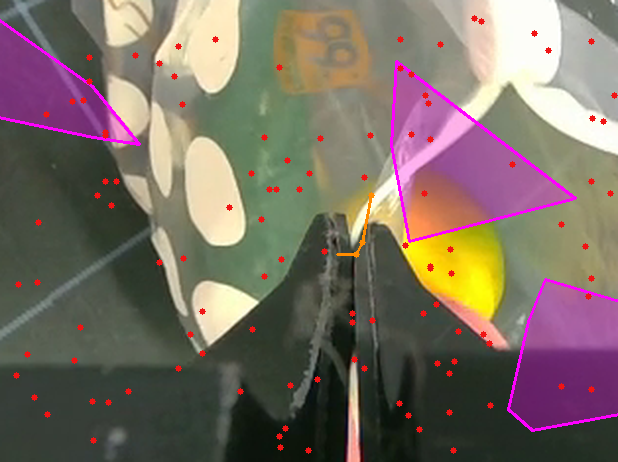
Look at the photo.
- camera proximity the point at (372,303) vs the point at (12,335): the point at (372,303)
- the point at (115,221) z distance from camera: 34.2 cm
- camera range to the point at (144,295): 34.9 cm
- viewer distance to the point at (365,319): 9.5 cm
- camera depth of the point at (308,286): 10.6 cm
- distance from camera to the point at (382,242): 12.6 cm
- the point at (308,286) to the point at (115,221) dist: 25.0 cm
